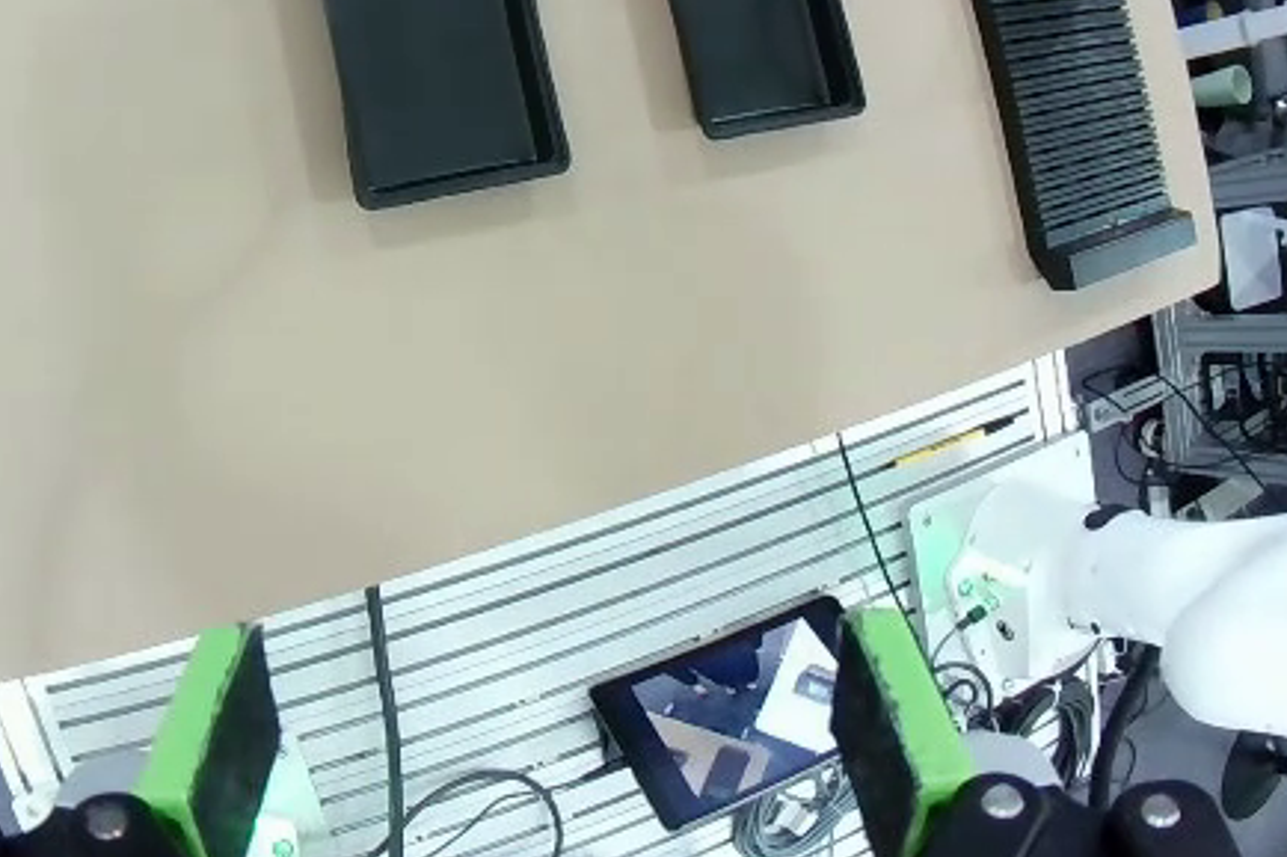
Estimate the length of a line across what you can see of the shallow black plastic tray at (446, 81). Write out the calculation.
Physical size ≈ 13.0 cm
Edge pixels: (337, 61), (538, 24)
Apparent size = √((538 − 337)² + (61 − 24)²) = 204 px
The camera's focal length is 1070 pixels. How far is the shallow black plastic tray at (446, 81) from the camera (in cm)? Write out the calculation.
Depth = focal length × physical size / apparent size = 1070 × 13.0 / 204 = 68.2 cm
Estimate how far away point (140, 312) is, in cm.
61.0
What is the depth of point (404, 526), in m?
0.665
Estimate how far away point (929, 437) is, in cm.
96.5
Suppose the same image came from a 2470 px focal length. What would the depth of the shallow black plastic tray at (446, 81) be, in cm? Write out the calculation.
Depth = focal length × physical size / apparent size = 2470 × 13.0 / 204 = 157.4 cm
